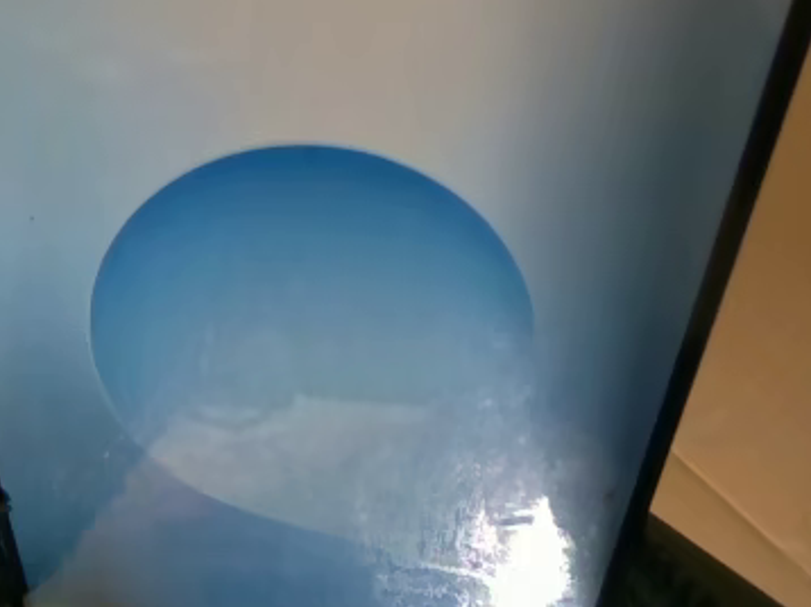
> Tell me the horizontal and vertical moves to align the end effector with the phone seen at (313,331). (Unit: cm)
0.1 right, 3.6 up
